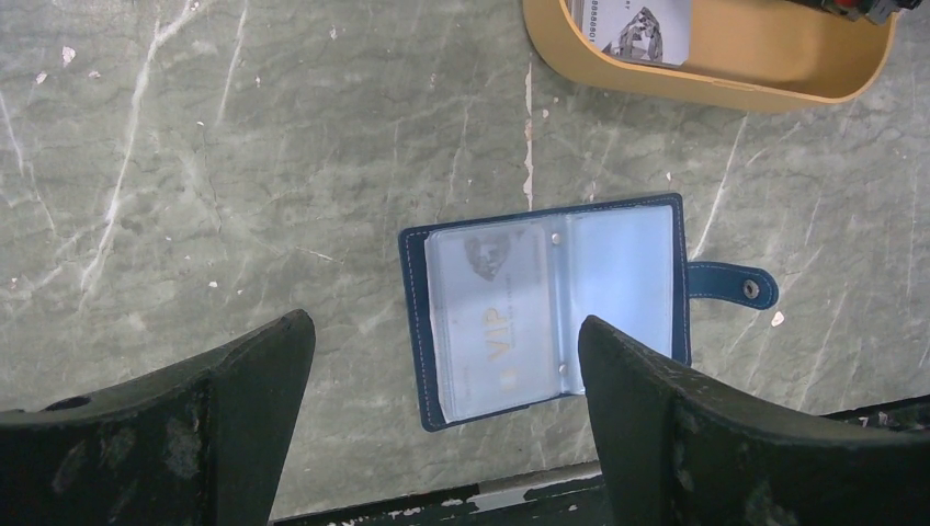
What's the actual width across the silver VIP card at pixel (489, 279)? Answer in cm. Don't use digits.

Six centimetres.

real length of the silver VIP card at pixel (489, 279)? Answer in cm. Don't use digits.

Nine centimetres.

Report the depth value at the silver VIP card at pixel (489, 279). Answer in cm. Don't use digits.

Twenty-three centimetres.

